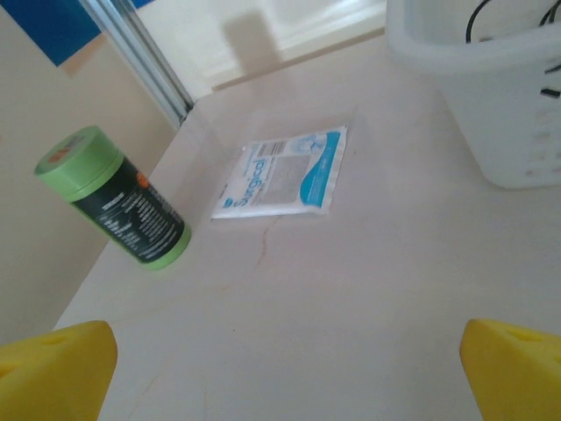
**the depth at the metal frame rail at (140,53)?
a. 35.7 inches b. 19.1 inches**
b. 19.1 inches

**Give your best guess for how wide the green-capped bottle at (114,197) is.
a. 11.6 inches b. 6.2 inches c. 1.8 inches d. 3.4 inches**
c. 1.8 inches

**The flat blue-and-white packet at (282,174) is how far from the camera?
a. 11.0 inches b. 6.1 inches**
a. 11.0 inches

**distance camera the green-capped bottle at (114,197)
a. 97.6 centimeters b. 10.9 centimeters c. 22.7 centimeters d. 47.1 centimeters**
c. 22.7 centimeters

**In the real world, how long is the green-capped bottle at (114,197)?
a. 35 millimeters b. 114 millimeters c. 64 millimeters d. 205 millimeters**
b. 114 millimeters

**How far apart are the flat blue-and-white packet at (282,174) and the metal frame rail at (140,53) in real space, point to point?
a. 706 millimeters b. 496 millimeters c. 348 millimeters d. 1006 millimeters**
c. 348 millimeters

